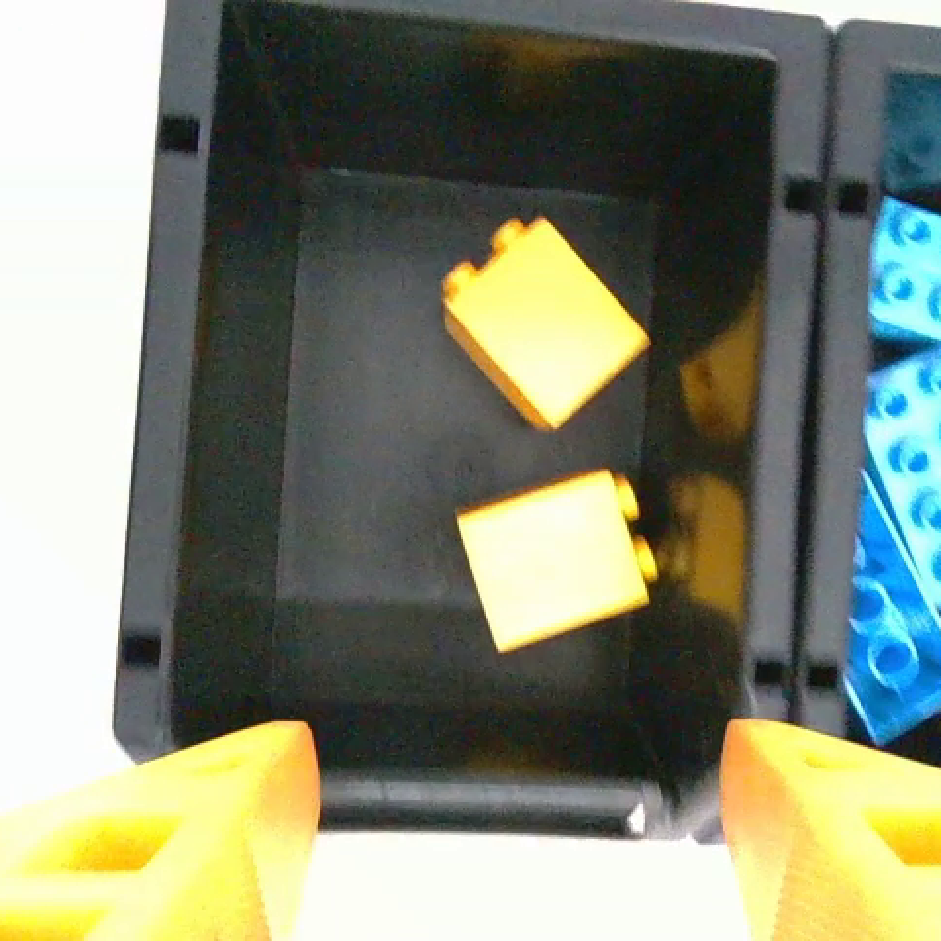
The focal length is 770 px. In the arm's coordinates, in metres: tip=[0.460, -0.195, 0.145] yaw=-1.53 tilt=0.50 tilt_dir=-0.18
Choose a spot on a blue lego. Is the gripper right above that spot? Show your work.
Blue lego: pixel (930, 259)
Spot straight below the gripper: (463, 616)
Offset right in the image ~ 0.123 m
Offset up in the image ~ 0.095 m
Image right, in the arm's axes = (cos(yaw), sin(yaw)) = (cos(-1.53), sin(-1.53)) = (0.041, -0.999)
Image up, in the arm's axes = (-sin(yaw), cos(yaw)) = (0.999, 0.041)
Move = offset right * image right + offset up * image up = 0.123 * (0.041, -0.999) + 0.095 * (0.999, 0.041) = (0.100, -0.119) m
Goal = tip + move = (0.460, -0.195) + (0.100, -0.119) = (0.560, -0.314) m
Length of the move = sqrt(0.100**2 + (-0.119)**2) = 0.155 m
Lined up (within 0.02 m)? 0.155 >= 0.02, so no
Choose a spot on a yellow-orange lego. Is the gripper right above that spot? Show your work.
Yellow-orange lego: pixel (534, 314)
Spot straight below the gripper: (463, 616)
Offset right in the image ~ 0.015 m
Offset up in the image ~ 0.076 m
Image right, in the arm's axes = (cos(yaw), sin(yaw)) = (cos(-1.53), sin(-1.53)) = (0.041, -0.999)
Image up, in the arm's axes = (-sin(yaw), cos(yaw)) = (0.999, 0.041)
Move = offset right * image right + offset up * image up = 0.015 * (0.041, -0.999) + 0.076 * (0.999, 0.041) = (0.077, -0.012) m
Goal = tip + move = (0.460, -0.195) + (0.077, -0.012) = (0.537, -0.207) m
Length of the move = sqrt(0.077**2 + (-0.012)**2) = 0.078 m
Lined up (within 0.02 m)? 0.078 >= 0.02, so no
